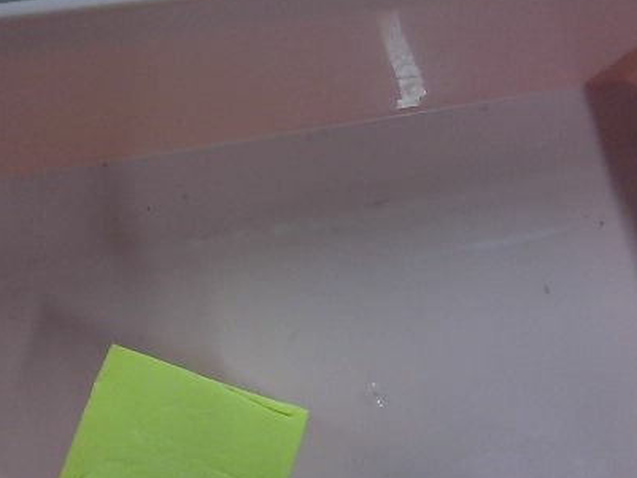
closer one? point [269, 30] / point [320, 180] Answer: Point [269, 30].
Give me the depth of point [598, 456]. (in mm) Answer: Around 292 millimeters.
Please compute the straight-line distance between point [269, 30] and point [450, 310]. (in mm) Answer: Around 134 millimeters.
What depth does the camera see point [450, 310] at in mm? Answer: Around 298 millimeters.
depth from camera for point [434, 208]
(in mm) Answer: Around 307 millimeters.
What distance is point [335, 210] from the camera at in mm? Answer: Around 301 millimeters.
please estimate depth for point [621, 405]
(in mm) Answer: Around 299 millimeters.
